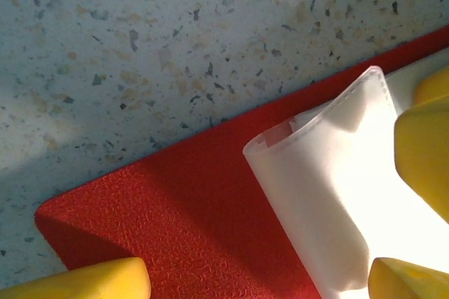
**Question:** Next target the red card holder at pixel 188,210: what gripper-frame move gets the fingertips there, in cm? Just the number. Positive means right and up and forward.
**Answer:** (-2.0, +1.8, +0.7)

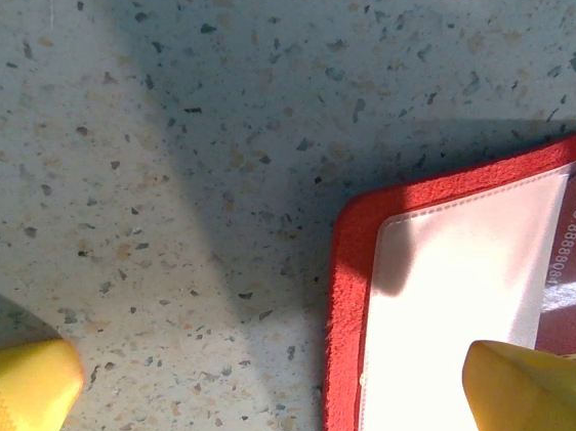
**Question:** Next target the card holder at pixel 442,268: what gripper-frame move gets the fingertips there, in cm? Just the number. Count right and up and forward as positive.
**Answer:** (+4.4, +1.5, +1.6)

